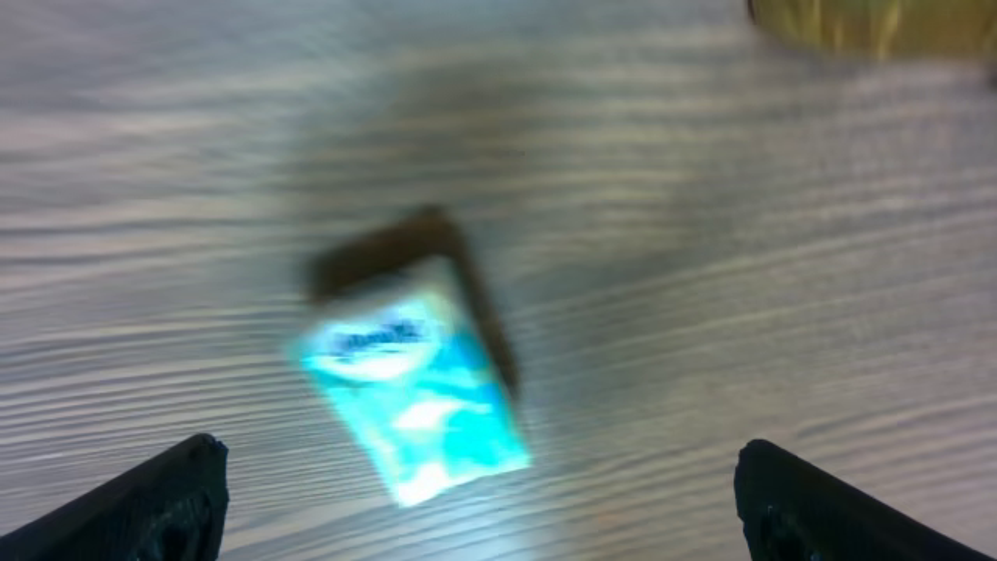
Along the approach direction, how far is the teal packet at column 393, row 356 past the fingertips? 0.053 metres
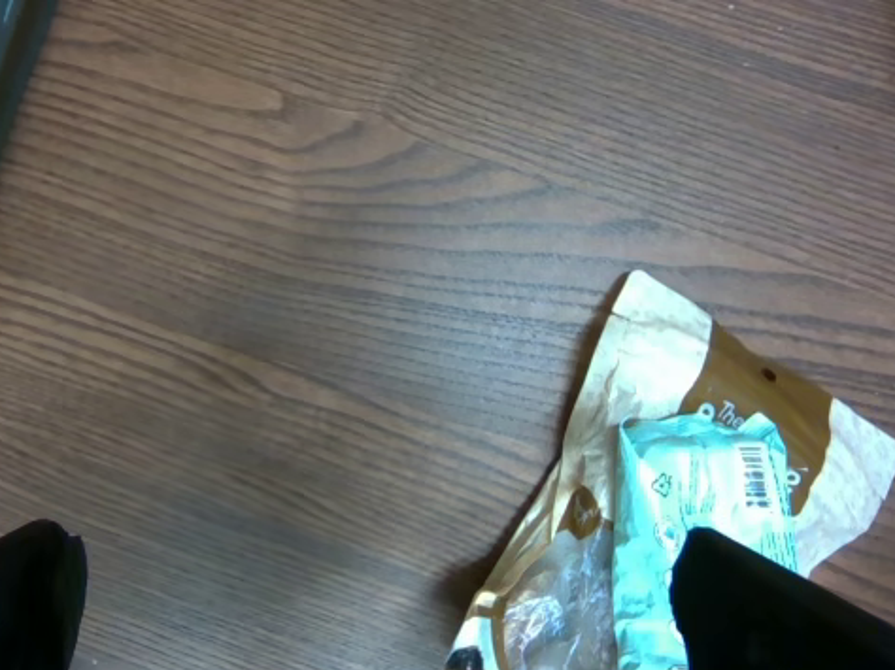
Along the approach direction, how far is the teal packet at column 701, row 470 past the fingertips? 0.121 metres
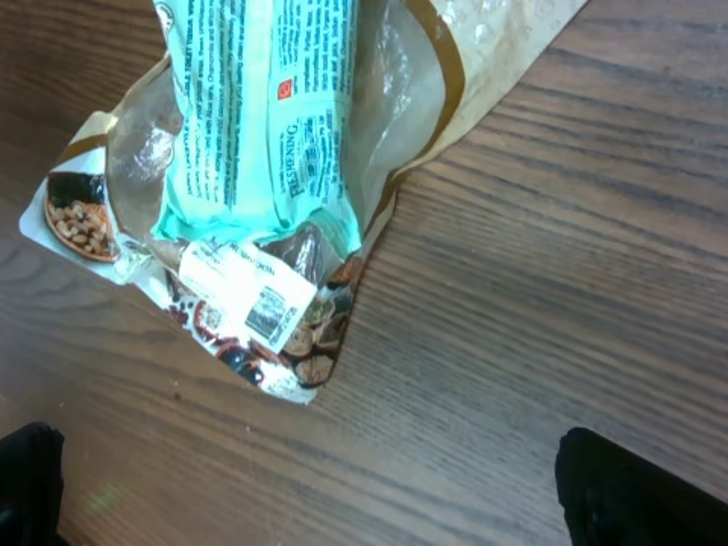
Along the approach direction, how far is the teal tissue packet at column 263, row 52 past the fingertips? 0.077 metres
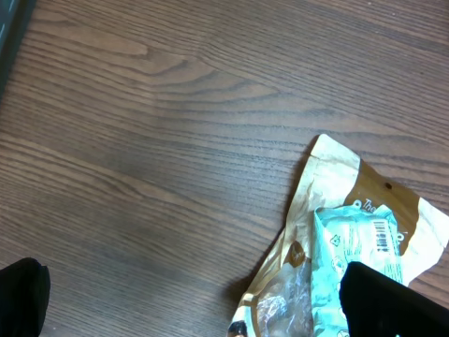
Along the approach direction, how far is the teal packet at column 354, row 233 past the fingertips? 0.121 metres
